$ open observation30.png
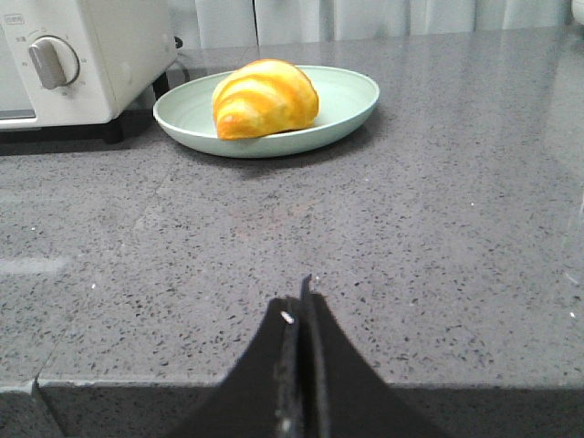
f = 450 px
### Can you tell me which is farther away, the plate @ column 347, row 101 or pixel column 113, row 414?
The plate @ column 347, row 101.

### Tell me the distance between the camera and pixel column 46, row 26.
~0.326 m.

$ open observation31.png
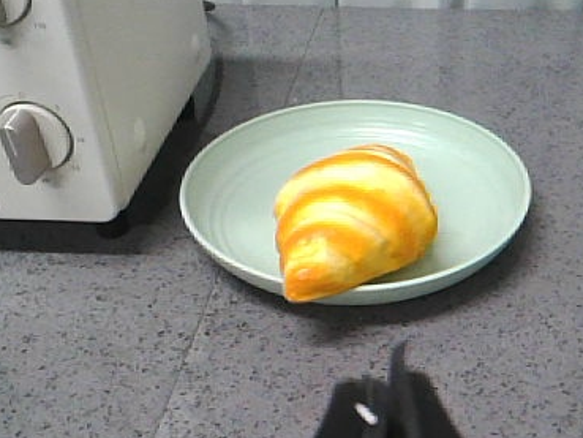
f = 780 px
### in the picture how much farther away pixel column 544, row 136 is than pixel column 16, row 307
~0.106 m.

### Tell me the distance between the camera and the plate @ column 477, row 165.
~0.468 m.

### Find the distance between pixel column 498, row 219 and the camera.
~0.423 m.

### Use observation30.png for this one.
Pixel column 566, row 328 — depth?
~0.191 m.

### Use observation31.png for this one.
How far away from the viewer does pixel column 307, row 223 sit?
~0.357 m.

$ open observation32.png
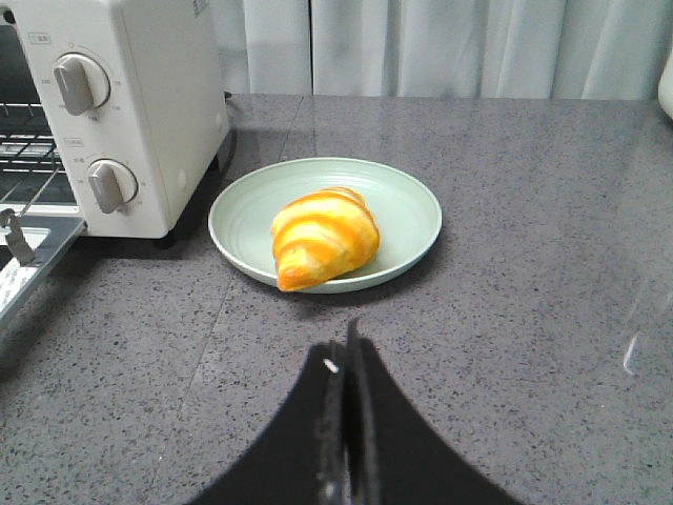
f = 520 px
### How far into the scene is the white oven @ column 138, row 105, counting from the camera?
~0.347 m.

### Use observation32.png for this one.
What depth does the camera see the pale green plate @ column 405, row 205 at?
~0.474 m.

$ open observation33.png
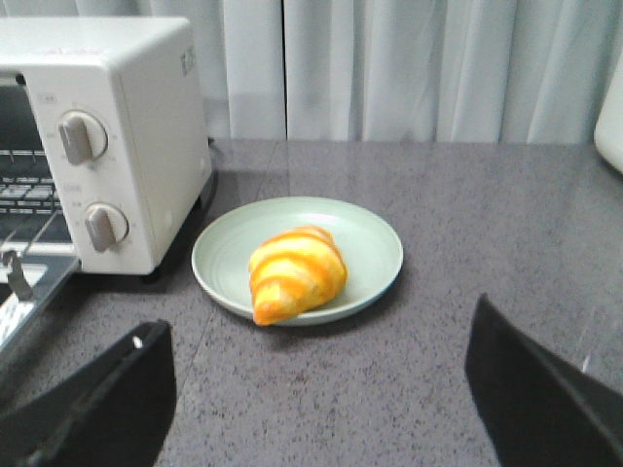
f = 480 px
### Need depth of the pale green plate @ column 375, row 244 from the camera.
~0.480 m.

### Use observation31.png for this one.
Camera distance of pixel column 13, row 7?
~0.352 m.

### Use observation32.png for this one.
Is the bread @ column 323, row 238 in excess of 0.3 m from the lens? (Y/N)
Y.

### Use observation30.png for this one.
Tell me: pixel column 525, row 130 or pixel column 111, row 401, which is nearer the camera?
Pixel column 111, row 401.

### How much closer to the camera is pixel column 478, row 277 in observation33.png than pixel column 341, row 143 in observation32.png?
0.158 m.

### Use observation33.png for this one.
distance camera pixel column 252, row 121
~0.761 m.

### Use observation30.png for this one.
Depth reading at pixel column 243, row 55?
~0.666 m.

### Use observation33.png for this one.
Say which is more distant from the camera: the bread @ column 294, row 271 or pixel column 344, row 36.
Pixel column 344, row 36.

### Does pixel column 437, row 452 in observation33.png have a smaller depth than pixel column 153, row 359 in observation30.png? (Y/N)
N.

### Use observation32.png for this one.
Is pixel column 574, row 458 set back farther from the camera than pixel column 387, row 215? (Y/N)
N.

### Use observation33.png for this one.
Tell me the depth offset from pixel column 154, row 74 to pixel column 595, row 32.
~0.253 m.

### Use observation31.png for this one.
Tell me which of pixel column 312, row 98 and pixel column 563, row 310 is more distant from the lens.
Pixel column 312, row 98.

